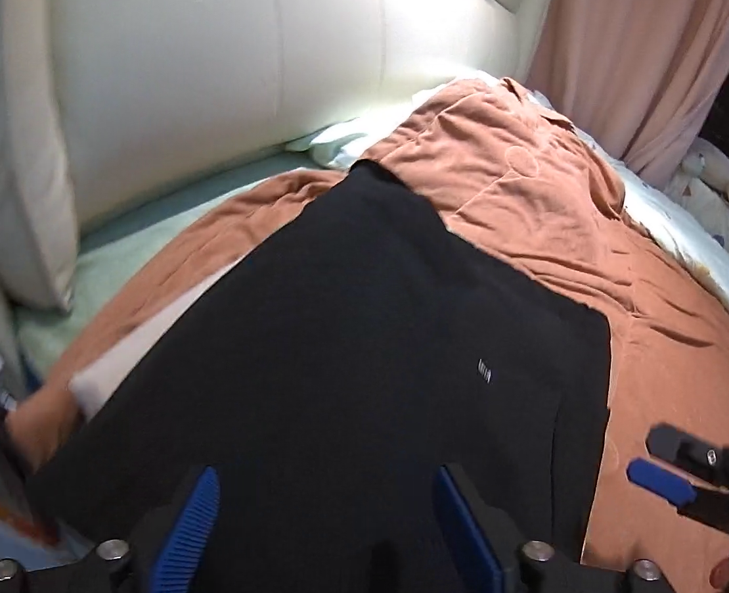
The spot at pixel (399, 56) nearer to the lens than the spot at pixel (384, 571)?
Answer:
no
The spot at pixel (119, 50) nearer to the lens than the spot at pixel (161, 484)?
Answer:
no
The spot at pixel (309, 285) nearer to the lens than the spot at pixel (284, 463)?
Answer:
no
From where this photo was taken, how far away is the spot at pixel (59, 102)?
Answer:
8.8 inches
